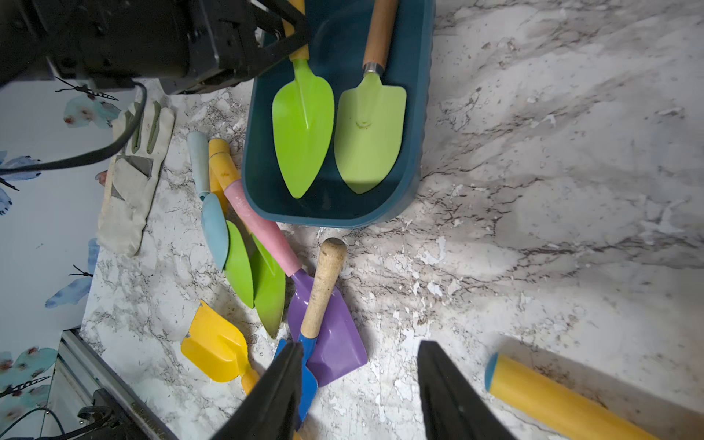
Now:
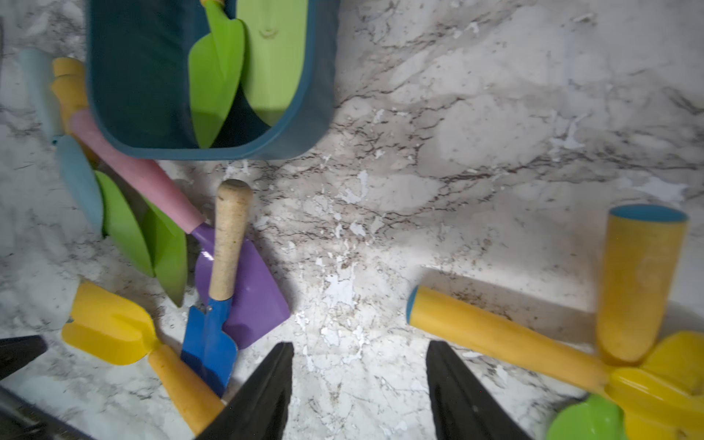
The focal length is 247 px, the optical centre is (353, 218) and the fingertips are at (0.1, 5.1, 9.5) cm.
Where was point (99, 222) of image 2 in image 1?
[223, 260]
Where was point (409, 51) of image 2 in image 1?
[487, 138]
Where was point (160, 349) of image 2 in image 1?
[250, 373]
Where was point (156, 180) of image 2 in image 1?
[274, 233]
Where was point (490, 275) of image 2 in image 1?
[578, 354]
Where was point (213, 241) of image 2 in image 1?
[311, 287]
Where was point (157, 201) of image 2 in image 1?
[270, 249]
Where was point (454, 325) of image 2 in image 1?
[538, 402]
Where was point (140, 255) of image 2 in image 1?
[247, 289]
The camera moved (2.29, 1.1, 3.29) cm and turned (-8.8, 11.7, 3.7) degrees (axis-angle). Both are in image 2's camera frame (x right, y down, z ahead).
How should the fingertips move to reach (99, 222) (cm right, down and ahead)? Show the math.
Match in image 1: (223, 260)
Lens distortion: small
Corrected for the turn = (223, 260) rotated by (8.8, -11.7, -3.7) degrees = (155, 236)
Disparity in x = 155 - 99 = 56 px
Pixels from centre = 155 - 353 = -198 px
Depth = (focal length · move right - pixels from centre · move ahead) / disparity = (247 · 2.29 - (-198) · 3.29) / 56 = (565.63 - (-651.42)) / 56 = 1217.05 / 56 = 21.7 cm
Right of the camera = (x - centre x) · depth / focal length = (99 - 353) · 21.7 / 247 = -22.3 cm
Down from the camera = (y - centre y) · depth / focal length = (222 - 218) · 21.7 / 247 = 0.4 cm
From the fingertips = (right, down, depth) - fingertips = (-22.3, 0.4, 21.7) - (0.1, 5.1, 9.5) = (-22.4, -4.7, 12.2) cm
Would closing now pinch that exact spot? no
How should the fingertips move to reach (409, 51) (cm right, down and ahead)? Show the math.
Match in image 1: (487, 138)
Lens distortion: small, but non-square pixels can throw off triangulation
Estimated depth ≈ 17.3 cm
Right of the camera ≈ 3.9 cm
Down from the camera ≈ -10.9 cm
From the fingertips = (right, down, depth) - fingertips = (3.9, -10.9, 17.3) - (0.1, 5.1, 9.5) = (3.8, -16.0, 7.8) cm
Would closing now pinch that exact spot? no
